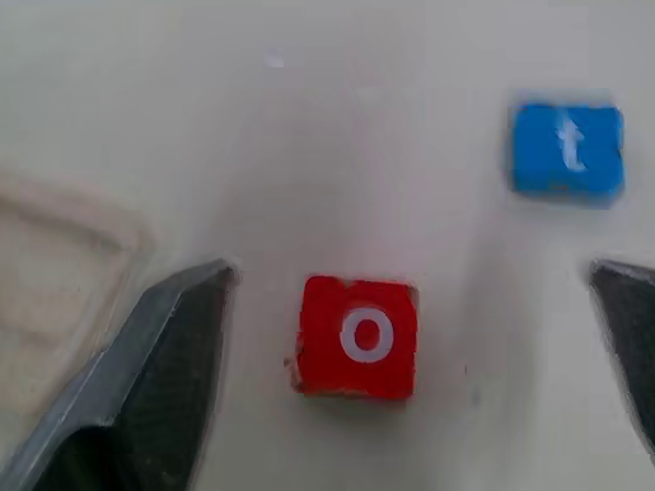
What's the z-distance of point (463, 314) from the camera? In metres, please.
That's 0.139 metres.

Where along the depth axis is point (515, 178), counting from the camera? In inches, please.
It's roughly 6.1 inches from the lens.

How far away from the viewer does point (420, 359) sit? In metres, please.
0.134 metres from the camera.

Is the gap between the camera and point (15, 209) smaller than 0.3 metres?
Yes

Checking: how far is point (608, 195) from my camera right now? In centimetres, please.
14.8 centimetres.

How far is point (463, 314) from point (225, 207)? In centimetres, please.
Looks like 7.7 centimetres.

